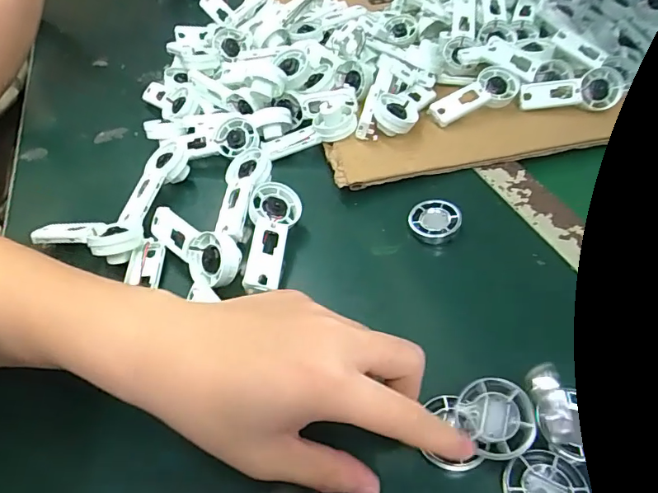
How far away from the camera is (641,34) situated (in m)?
0.508

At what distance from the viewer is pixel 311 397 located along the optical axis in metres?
0.204

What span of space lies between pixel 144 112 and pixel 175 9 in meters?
0.371

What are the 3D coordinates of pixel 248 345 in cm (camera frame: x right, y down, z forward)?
(-3.6, 4.4, 21.4)

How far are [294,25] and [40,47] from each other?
1.705 ft

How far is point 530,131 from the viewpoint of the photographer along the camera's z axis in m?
0.450

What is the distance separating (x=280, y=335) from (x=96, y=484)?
0.136 meters

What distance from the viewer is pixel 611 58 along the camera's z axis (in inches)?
18.68

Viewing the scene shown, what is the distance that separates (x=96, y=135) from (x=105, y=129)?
12 mm

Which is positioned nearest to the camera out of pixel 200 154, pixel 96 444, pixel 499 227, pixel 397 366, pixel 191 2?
pixel 397 366

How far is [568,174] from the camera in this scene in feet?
1.515

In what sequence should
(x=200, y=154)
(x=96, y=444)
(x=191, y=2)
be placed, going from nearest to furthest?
(x=96, y=444)
(x=200, y=154)
(x=191, y=2)

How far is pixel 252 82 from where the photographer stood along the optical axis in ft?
1.475

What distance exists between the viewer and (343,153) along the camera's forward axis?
43.4 cm

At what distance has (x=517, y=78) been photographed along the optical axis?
1.538ft

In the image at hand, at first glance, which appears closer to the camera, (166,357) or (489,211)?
(166,357)

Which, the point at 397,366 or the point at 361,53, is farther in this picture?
the point at 361,53

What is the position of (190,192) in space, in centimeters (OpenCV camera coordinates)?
(-13.0, -5.1, 45.2)

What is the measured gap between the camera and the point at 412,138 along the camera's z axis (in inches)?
17.38

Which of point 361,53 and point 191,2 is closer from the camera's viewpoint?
point 361,53

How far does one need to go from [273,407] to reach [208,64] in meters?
0.413

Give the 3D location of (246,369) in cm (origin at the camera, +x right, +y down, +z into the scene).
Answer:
(-3.6, 5.4, 20.9)

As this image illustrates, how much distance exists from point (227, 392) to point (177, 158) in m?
0.274
